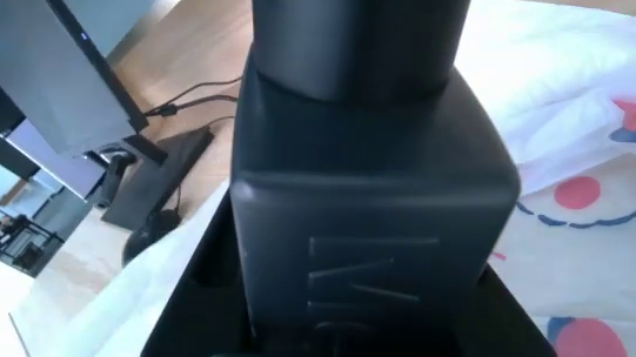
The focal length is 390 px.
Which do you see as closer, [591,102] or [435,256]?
[435,256]

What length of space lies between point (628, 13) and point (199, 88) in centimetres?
60.7

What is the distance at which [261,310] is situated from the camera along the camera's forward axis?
0.214ft

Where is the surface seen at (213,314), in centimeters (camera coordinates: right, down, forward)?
(-2.0, 2.6, 7.2)

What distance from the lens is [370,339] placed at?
7.1cm

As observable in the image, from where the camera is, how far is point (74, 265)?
0.54m

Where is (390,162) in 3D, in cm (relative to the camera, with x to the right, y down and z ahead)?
(1.0, -0.2, 5.2)

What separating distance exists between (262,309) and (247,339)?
0.42 inches

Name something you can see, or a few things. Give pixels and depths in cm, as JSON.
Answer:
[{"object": "bag", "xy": [583, 116], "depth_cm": 15.4}, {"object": "bottle", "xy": [369, 221], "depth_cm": 5.2}]

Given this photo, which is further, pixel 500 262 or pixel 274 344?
pixel 500 262

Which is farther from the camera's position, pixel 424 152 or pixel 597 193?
pixel 597 193

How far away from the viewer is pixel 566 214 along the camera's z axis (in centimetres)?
16.0

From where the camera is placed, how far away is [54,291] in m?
0.52

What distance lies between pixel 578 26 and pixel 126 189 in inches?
23.40

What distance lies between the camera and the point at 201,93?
0.68m

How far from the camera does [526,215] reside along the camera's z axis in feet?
0.56

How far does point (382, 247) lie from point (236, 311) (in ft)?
0.11

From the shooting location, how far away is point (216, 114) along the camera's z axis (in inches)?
21.43
